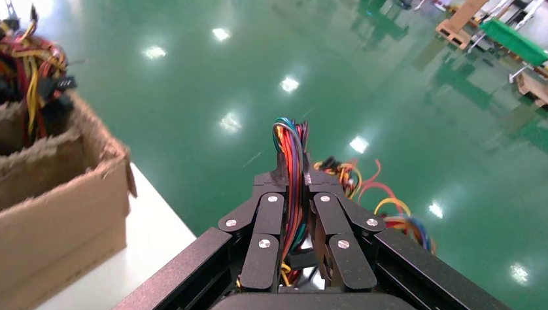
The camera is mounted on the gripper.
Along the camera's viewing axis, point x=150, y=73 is 1.7 meters out.
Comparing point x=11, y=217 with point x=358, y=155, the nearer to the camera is point x=11, y=217.
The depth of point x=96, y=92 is 1.5 meters.
